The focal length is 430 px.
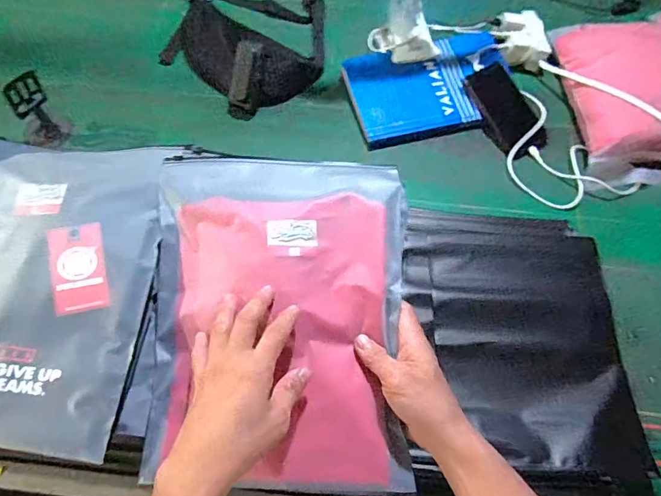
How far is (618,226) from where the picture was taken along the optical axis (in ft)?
2.427

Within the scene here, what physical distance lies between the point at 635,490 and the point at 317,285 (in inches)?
19.03

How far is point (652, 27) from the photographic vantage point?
83.2 centimetres

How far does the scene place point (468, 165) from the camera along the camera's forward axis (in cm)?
75.4

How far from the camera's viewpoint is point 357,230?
0.445 metres

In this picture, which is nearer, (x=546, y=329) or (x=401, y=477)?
(x=401, y=477)

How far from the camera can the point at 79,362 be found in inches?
14.69

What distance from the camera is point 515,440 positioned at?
54.0cm

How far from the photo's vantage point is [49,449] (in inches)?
13.44

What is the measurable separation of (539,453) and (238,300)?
0.423 meters

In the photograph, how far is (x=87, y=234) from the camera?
1.390 ft

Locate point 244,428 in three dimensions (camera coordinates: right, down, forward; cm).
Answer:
(-6.5, 13.5, 30.7)

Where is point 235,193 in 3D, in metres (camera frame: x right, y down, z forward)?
(-0.101, -0.055, 0.458)

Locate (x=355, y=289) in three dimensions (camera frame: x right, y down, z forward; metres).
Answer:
(0.024, 0.043, 0.426)

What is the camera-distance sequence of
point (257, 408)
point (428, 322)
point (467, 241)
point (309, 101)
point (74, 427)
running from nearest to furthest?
point (257, 408), point (74, 427), point (428, 322), point (467, 241), point (309, 101)

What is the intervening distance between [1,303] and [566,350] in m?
0.678

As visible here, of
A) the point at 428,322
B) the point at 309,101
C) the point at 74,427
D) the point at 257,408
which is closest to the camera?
the point at 257,408

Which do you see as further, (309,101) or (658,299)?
(309,101)

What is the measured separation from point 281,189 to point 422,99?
0.435m

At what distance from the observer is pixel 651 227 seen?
737 mm

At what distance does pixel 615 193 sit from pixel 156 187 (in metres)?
0.706

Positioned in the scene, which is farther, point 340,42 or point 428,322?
point 340,42

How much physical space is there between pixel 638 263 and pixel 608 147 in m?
0.190
